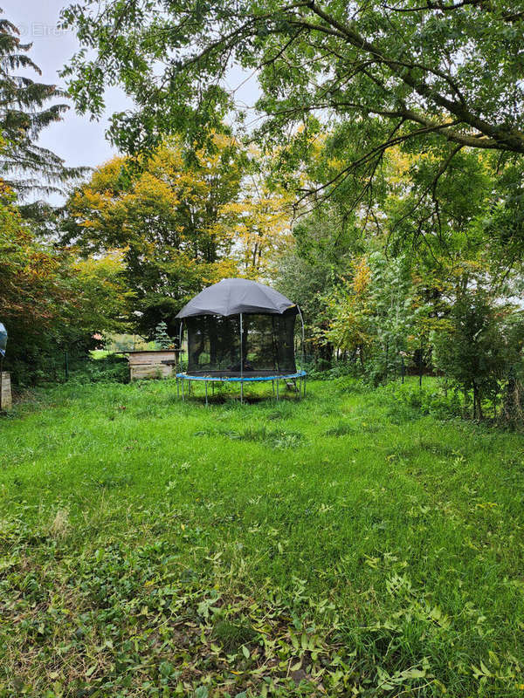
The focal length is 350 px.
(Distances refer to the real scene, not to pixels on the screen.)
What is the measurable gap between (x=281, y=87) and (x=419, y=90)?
1.85 meters

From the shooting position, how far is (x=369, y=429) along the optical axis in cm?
495

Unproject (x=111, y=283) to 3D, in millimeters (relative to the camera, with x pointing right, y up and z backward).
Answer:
(-4810, 2105, -11133)

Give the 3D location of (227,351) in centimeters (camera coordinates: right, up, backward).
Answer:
(-81, -5, -821)

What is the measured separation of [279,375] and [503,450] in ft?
14.0

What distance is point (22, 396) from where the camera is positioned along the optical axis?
7.28 m

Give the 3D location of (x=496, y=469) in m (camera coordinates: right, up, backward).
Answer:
(2.36, -1.22, -3.51)

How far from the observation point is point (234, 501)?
2906mm

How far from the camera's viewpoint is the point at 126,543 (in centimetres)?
235

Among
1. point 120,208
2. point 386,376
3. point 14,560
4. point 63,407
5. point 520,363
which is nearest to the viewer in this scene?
point 14,560

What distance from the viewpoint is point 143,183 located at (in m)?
13.9

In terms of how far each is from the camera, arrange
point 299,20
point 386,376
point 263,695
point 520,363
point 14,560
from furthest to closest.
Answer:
1. point 386,376
2. point 520,363
3. point 299,20
4. point 14,560
5. point 263,695

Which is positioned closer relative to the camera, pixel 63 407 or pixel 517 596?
pixel 517 596

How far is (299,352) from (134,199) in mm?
9189

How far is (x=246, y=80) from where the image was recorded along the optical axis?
3.55 meters

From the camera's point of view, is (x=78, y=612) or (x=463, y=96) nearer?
(x=78, y=612)

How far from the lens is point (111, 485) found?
10.5 feet

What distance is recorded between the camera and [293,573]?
204cm

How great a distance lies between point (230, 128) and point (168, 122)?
3.65 ft

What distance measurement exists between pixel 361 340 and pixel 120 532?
7052 millimetres

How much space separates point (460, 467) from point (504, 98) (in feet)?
11.5

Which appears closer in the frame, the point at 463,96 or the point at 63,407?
the point at 463,96

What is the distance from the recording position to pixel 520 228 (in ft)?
10.2
